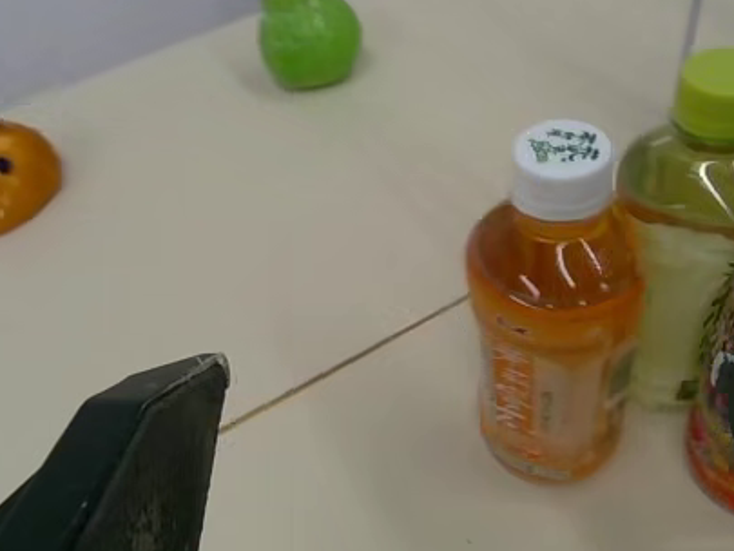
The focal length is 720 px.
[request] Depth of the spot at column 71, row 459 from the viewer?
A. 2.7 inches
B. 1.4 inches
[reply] A. 2.7 inches
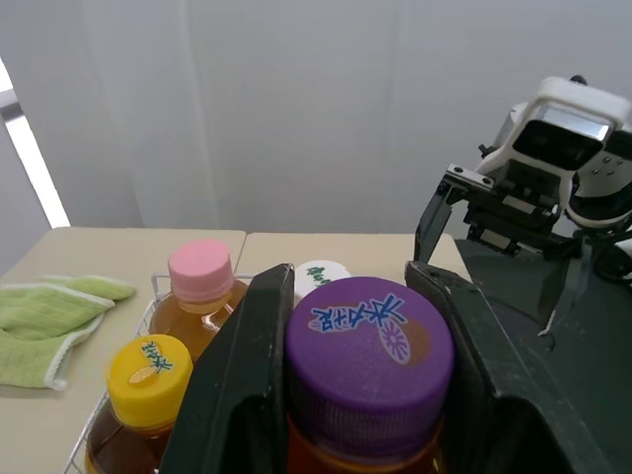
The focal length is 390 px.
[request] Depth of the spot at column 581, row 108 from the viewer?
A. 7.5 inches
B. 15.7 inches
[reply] A. 7.5 inches
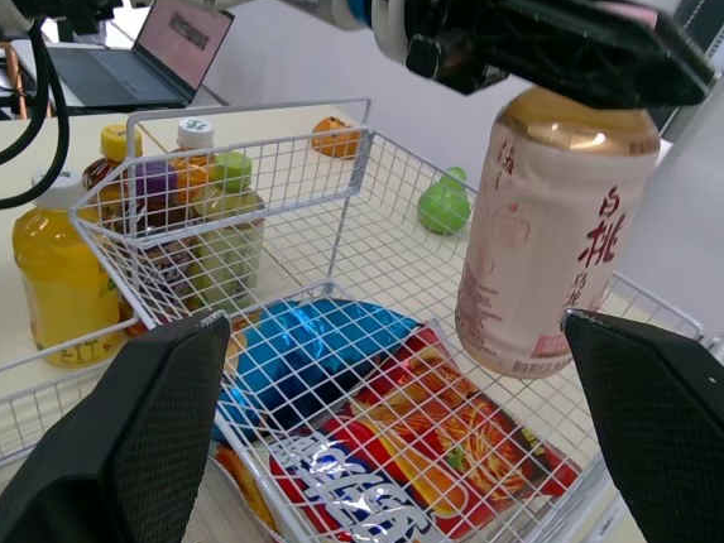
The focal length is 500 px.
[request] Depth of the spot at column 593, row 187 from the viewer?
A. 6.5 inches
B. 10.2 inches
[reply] A. 6.5 inches
